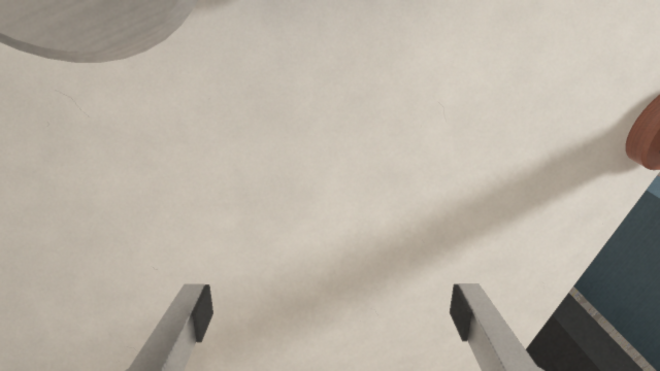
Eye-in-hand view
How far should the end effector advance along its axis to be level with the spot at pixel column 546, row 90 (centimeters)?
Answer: 18.6 cm.
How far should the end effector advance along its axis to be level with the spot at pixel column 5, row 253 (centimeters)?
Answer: 10.1 cm.
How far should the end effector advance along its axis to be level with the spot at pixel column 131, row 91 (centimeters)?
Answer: 10.1 cm.
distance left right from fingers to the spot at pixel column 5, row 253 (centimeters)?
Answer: Left: 21.4 cm.
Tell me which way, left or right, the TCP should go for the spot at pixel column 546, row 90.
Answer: Right.
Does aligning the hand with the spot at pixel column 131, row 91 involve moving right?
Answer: No.
